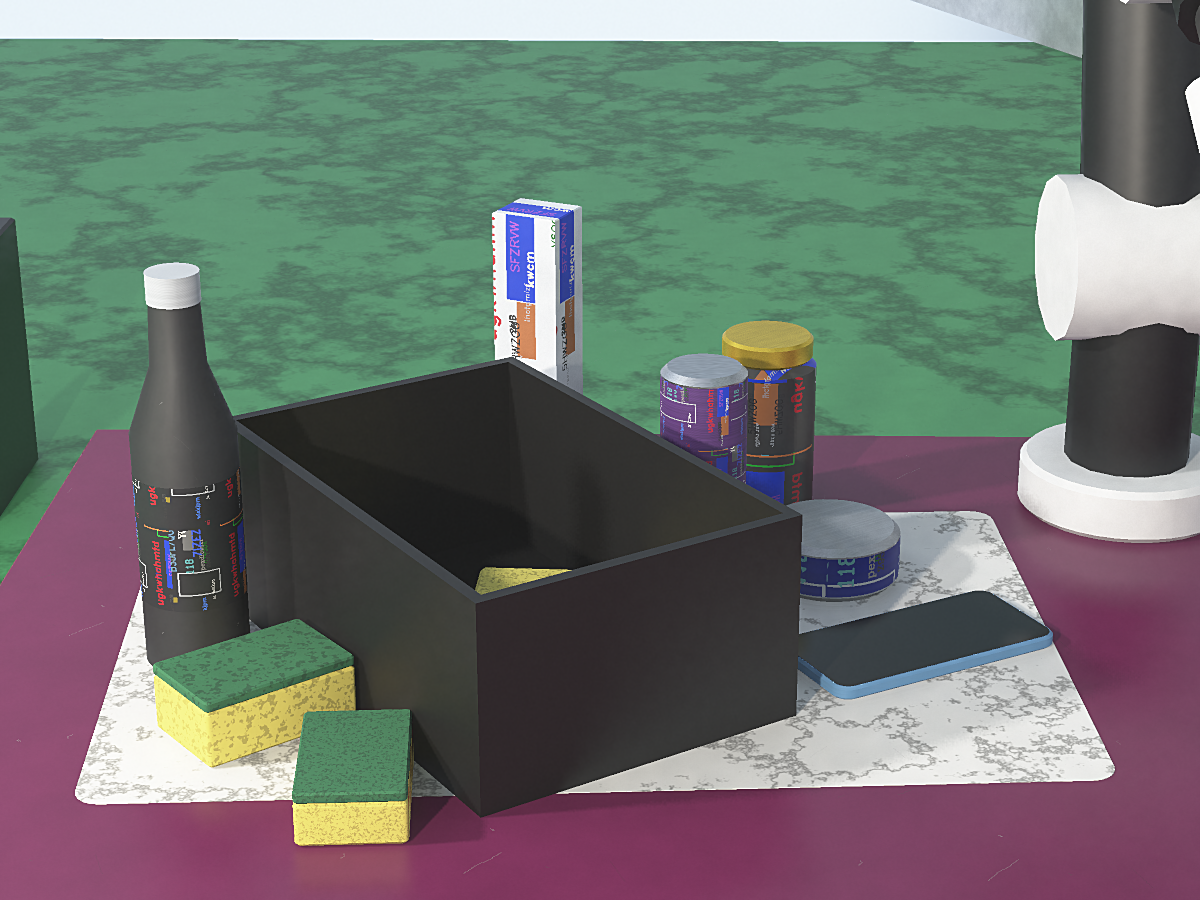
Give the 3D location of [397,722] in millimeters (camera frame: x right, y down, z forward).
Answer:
(-105, 142, 1236)

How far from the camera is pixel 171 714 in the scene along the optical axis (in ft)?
4.179

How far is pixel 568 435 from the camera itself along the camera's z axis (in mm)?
1441

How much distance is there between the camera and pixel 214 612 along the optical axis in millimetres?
1342

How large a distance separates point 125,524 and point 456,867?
1.588ft

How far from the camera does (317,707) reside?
1283 millimetres

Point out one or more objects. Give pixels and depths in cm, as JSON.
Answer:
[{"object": "sponge", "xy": [251, 690], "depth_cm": 125.2}, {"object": "can", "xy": [846, 550], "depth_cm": 142.7}]

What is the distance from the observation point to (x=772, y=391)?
4.979 feet

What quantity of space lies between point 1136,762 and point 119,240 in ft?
10.680

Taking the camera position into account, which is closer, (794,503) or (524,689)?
(524,689)

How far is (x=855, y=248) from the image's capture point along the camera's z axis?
420.0 cm

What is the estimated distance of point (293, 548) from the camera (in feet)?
4.398

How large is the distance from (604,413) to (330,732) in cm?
28.1

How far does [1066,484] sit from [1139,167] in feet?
0.680

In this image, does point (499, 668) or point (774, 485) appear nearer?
point (499, 668)

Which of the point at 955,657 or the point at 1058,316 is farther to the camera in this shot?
the point at 1058,316

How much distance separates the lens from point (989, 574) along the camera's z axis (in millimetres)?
1477

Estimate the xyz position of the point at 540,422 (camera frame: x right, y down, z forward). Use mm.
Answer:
(-37, -17, 1467)
